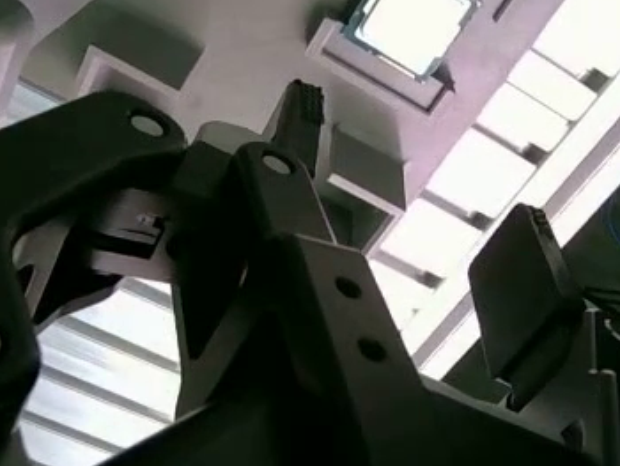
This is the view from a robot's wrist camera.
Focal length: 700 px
- Out of the cpu located at (x=415, y=11) and the surface at (x=512, y=349), which is closer in?
- The surface at (x=512, y=349)
- The surface at (x=484, y=144) closer than the surface at (x=574, y=346)? True or false?
- False
- What's the camera's distance to the surface at (x=408, y=227)?
- 32.4 centimeters
- The surface at (x=220, y=57) — depth?
- 27.8 centimeters
- Depth estimate for the surface at (x=463, y=147), please.
- 29.9 centimeters
- i need the depth for the surface at (x=321, y=46)
- 26.1 centimeters
- Estimate how far the surface at (x=574, y=346) lies from the cpu located at (x=415, y=11) in the physical scene.
- 16.6 centimeters
